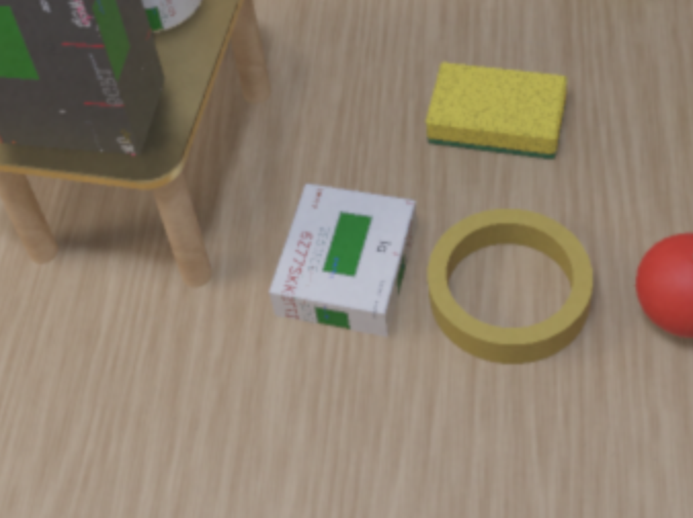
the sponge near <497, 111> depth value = 35 inches
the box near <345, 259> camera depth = 32 inches
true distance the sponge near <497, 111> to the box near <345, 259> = 6 inches
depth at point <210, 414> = 32 inches
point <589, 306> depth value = 32 inches
